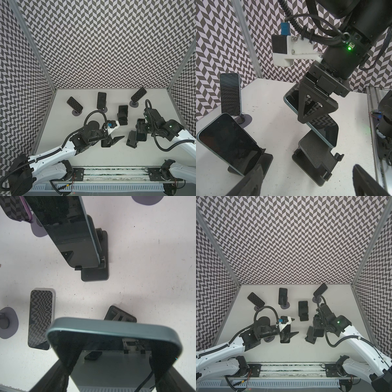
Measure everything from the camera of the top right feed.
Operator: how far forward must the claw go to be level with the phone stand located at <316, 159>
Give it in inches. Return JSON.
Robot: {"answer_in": 4.3}
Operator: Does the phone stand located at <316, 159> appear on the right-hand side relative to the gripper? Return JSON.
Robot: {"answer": true}
